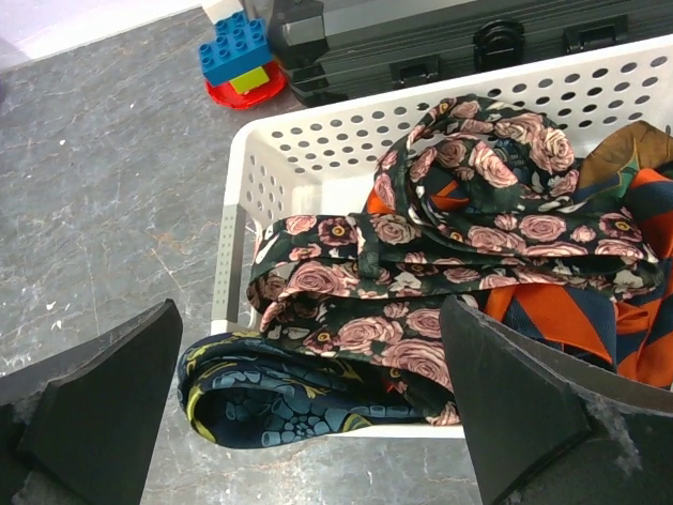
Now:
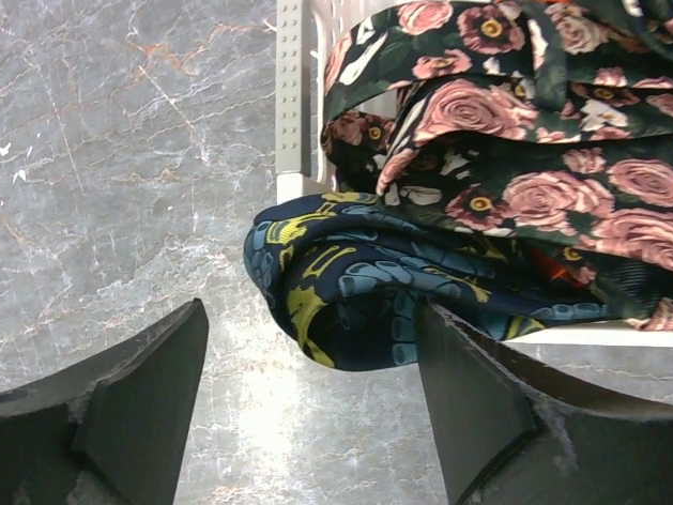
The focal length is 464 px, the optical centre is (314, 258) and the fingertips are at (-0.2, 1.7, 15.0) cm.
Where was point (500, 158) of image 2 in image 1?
[346, 309]
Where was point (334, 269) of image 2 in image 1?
[216, 374]
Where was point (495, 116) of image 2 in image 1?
[329, 282]
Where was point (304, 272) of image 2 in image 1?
[199, 376]
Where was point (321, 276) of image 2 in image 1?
[207, 378]
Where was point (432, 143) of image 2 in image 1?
[299, 299]
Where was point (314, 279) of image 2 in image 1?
[202, 380]
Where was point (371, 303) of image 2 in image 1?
[256, 405]
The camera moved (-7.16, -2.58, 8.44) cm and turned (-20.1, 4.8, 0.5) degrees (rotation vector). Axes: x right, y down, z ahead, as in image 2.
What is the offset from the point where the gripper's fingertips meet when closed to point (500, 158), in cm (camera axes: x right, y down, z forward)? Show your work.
Match in image 1: (346, 309)
Lens distortion: small
With the camera's turn undone = (346, 309) rotated by (20.1, -4.8, -0.5) degrees = (307, 144)
Shift in x = 307 − 500 = -193 px
Pixels from centre = 307 − 314 = -7 px
Depth = (focal length × move right − pixels from centre × move ahead) ÷ shift = (464 × (-7.16) − (-7) × 8.44) ÷ (-193) = (-3322.24 − (-59.08)) ÷ (-193) = -3263.16 ÷ (-193) = 16.9 cm
Right of the camera = (x − centre x) × depth ÷ focal length = (500 − 314) × 16.9 ÷ 464 = 6.8 cm
Down from the camera = (y − centre y) × depth ÷ focal length = (158 − 258) × 16.9 ÷ 464 = -3.6 cm
From the fingertips = (right, down, depth) − fingertips = (6.8, -3.6, 16.9) − (-0.2, 1.7, 15.0) = (7.0, -5.3, 1.9) cm
Between the fingers? no
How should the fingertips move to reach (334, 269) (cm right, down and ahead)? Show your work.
Match in image 1: (216, 374)
Lens distortion: small
With the camera's turn undone = (216, 374) rotated by (20.1, -4.8, -0.5) degrees = (178, 210)
Shift in x = 178 − 334 = -156 px
Pixels from centre = 178 − 314 = -136 px
Depth = (focal length × move right − pixels from centre × move ahead) ÷ shift = (464 × (-7.16) − (-136) × 8.44) ÷ (-156) = (-3322.24 − (-1147.84)) ÷ (-156) = -2174.4 ÷ (-156) = 13.9 cm
Right of the camera = (x − centre x) × depth ÷ focal length = (334 − 314) × 13.9 ÷ 464 = 0.6 cm
Down from the camera = (y − centre y) × depth ÷ focal length = (269 − 258) × 13.9 ÷ 464 = 0.3 cm
From the fingertips = (right, down, depth) − fingertips = (0.6, 0.3, 13.9) − (-0.2, 1.7, 15.0) = (0.8, -1.4, -1.1) cm
Between the fingers? maybe
